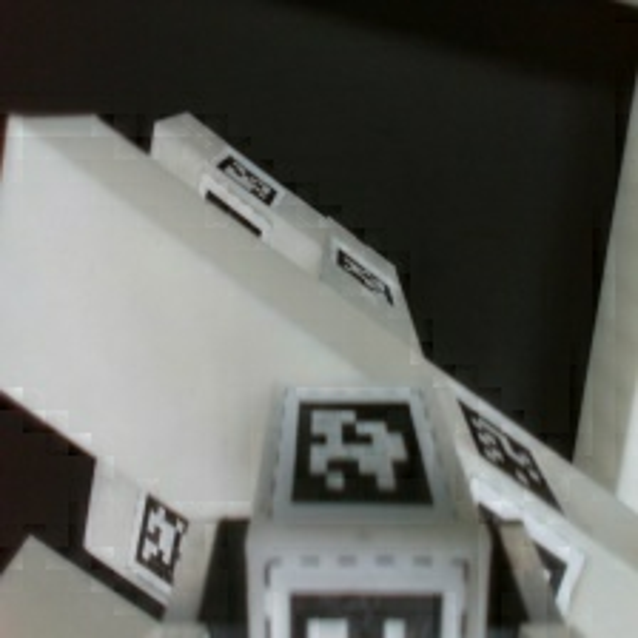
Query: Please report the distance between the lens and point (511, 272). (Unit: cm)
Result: 18.3 centimetres
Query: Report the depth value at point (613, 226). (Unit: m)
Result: 0.174 metres
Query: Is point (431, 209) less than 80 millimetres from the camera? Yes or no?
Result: no
